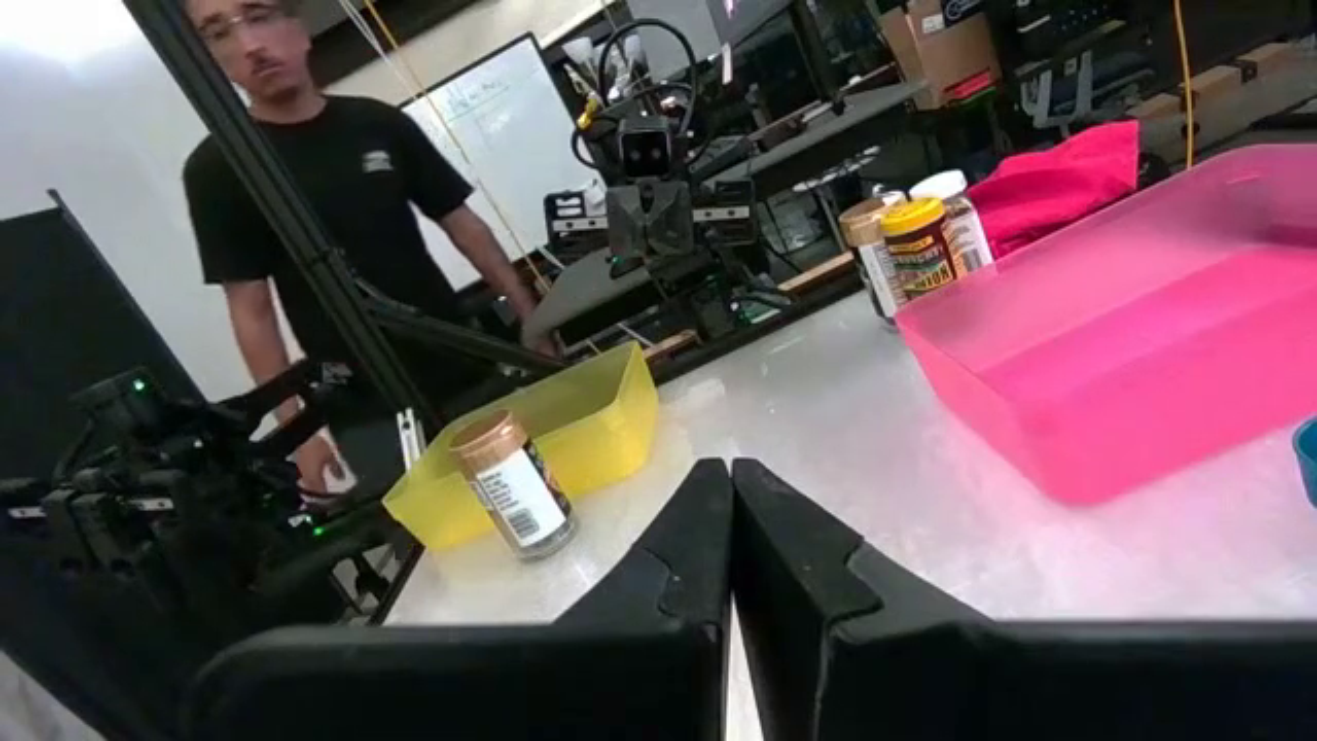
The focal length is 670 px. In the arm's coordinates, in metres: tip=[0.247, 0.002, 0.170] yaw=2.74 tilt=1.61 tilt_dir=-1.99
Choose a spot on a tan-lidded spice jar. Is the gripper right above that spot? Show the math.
Tan-lidded spice jar: pixel (496, 453)
Where the gripper would land: below the picture
Offset right in the picture ≈ -0.195 m
Offset up in the picture ≈ 0.359 m
Picture right, in the arm's axes = (cos(yaw), sin(yaw)) = (cos(2.74), sin(2.74)) = (-0.920, 0.391)
Picture up, in the arm's axes = (-sin(yaw), cos(yaw)) = (-0.391, -0.920)
Move = offset right × picture right + offset up × picture up = -0.195 × (-0.920, 0.391) + 0.359 × (-0.391, -0.920) = (0.039, -0.407) m
Target = tip + move = (0.247, 0.002) + (0.039, -0.407) = (0.286, -0.405) m
Distance to move = √(0.039² + (-0.407)²) = 0.409 m
Lined up (within 0.02 m)? 0.409 ≥ 0.02, so no
